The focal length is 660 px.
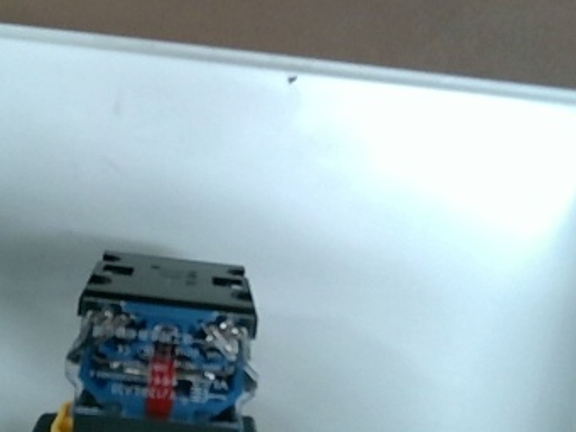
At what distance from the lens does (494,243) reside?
0.207 meters

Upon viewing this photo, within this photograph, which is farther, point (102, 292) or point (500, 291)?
point (500, 291)

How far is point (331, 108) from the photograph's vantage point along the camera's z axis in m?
0.200

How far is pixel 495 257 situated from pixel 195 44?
24.3cm

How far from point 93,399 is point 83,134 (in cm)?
10.0

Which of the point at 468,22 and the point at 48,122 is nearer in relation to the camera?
the point at 48,122

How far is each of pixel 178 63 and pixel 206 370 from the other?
105 millimetres

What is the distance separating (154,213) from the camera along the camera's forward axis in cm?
20.4

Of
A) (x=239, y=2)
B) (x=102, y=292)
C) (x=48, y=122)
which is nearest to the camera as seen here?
(x=102, y=292)

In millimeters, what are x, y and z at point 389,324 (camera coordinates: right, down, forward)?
(31, 34, 209)

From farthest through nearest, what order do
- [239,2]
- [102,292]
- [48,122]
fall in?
[239,2], [48,122], [102,292]

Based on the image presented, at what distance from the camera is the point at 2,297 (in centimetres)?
20.3

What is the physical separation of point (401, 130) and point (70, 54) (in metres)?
0.104

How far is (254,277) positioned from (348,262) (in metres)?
0.030

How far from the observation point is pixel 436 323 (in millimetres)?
209

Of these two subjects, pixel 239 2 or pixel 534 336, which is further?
pixel 239 2

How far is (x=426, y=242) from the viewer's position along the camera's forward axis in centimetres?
20.7

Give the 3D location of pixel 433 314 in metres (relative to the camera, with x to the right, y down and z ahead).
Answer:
(0.044, 0.030, 0.209)

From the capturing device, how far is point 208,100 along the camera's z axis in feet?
0.659

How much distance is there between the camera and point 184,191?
0.669 feet

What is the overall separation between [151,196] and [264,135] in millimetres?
40

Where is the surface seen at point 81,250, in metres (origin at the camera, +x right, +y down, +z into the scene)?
(-0.066, 0.011, 0.204)

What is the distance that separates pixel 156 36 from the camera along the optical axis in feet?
1.264
